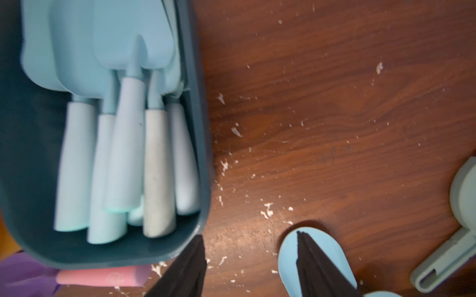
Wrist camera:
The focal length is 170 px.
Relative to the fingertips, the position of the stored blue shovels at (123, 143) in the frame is higher.
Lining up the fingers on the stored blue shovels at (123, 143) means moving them 4 in to the left and 1 in up.
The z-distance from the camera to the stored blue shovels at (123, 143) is 6 in.
